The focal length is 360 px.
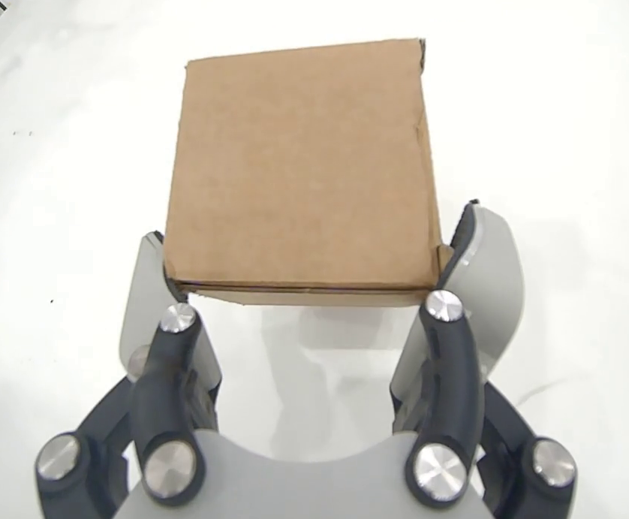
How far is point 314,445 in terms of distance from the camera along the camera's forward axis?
0.618 ft

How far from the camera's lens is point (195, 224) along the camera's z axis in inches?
4.03

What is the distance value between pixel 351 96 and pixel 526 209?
0.135 metres

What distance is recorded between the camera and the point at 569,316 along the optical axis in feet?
0.557

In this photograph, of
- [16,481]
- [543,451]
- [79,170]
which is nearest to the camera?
[543,451]

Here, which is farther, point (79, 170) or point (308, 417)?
point (79, 170)

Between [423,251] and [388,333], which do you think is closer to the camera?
[423,251]

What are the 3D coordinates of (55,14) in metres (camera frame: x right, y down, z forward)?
(-0.287, -0.267, 0.356)

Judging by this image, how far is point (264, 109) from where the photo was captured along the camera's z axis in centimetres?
10.6

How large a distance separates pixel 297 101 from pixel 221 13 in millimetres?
260

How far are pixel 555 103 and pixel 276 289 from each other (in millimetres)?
207

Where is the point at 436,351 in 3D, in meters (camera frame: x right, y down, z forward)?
(0.026, 0.020, 0.079)

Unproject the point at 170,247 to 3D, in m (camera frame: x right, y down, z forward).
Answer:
(-0.041, -0.003, 0.102)

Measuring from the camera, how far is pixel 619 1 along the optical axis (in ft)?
0.645

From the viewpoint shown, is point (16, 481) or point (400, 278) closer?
point (400, 278)

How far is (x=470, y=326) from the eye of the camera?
0.084 metres

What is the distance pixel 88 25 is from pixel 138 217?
245 mm

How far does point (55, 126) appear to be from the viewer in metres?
0.306

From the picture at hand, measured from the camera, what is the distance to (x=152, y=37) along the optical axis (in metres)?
0.305

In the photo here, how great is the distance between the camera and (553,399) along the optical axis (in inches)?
6.46

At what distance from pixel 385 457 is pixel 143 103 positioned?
31.7 cm

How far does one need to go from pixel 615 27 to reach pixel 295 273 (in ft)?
0.871

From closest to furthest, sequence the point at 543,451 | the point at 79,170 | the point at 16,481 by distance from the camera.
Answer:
the point at 543,451 → the point at 16,481 → the point at 79,170
